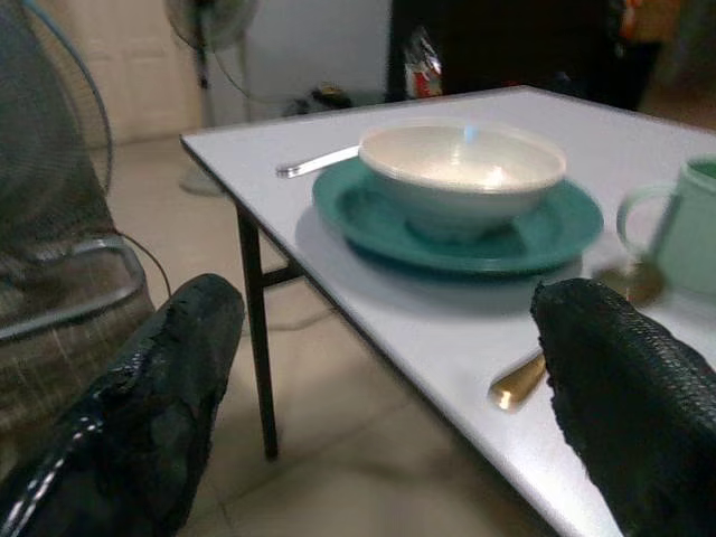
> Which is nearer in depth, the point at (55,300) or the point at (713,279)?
the point at (713,279)
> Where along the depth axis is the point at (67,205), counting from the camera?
73.5 cm
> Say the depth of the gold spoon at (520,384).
24.3 cm
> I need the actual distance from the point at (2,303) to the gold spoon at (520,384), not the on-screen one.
77.3 cm
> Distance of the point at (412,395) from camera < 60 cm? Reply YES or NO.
YES
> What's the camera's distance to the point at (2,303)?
69.1 cm
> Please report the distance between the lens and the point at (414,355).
26.3 cm
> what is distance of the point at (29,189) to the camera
66.9 cm
